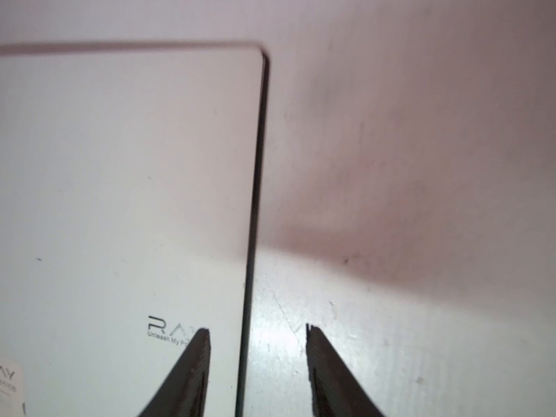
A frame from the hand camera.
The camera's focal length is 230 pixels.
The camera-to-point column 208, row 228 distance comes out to 14 centimeters.
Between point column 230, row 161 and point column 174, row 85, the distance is 6 centimeters.
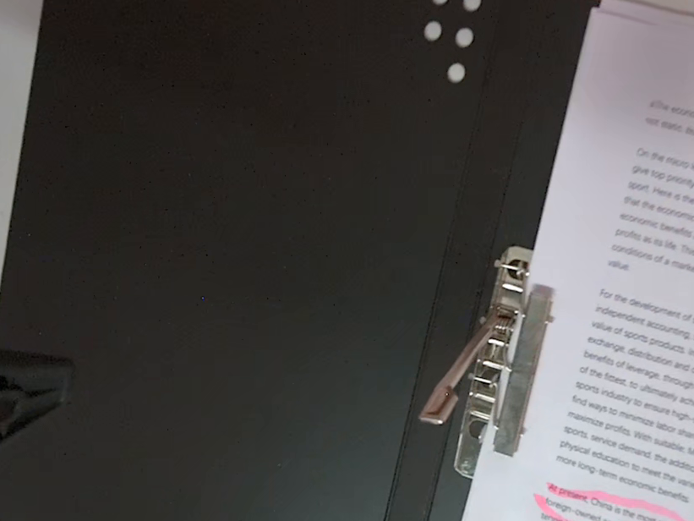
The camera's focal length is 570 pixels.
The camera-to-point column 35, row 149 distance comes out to 37 centimeters.
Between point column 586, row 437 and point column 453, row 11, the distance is 19 centimeters.
